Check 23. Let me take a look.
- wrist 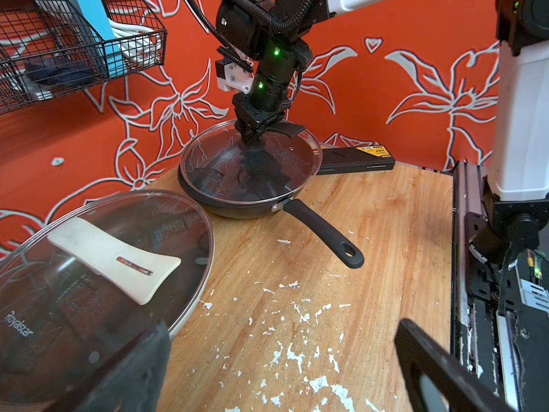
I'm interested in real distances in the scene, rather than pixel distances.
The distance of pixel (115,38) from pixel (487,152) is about 33 inches.
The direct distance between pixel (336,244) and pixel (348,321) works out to 5 inches.
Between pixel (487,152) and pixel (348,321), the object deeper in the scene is pixel (487,152).
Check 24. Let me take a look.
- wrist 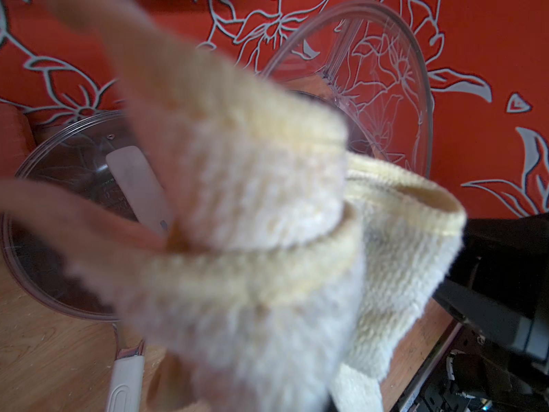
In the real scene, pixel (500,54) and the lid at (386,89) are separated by 10 inches, point to point.
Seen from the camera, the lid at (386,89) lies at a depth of 26 inches.
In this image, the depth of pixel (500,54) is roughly 18 inches.
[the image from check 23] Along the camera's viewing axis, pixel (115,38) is 14 inches out.
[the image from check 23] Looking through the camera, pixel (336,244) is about 13 inches away.
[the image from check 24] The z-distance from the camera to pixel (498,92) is 19 inches.
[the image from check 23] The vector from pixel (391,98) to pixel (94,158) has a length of 30 inches.
